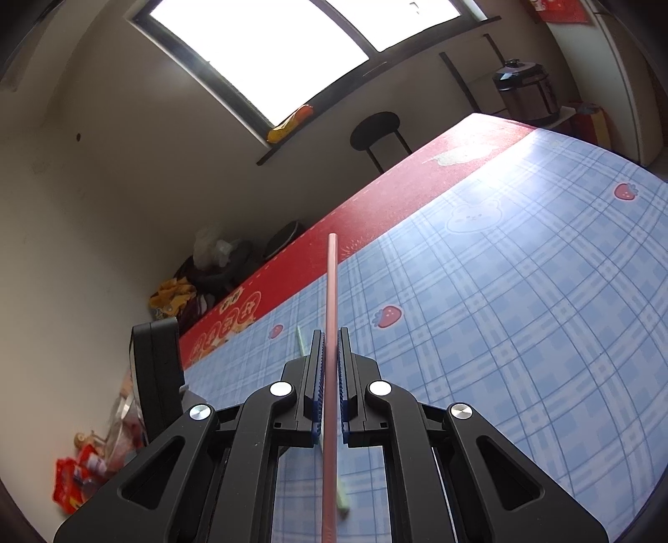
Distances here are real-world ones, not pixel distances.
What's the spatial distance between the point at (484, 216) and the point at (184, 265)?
53.7in
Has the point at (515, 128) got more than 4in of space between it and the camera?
Yes
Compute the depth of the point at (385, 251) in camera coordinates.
11.9in
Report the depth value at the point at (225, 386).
13.6in
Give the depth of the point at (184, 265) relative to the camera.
48.1in
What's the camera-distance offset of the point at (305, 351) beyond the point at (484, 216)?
2.2in
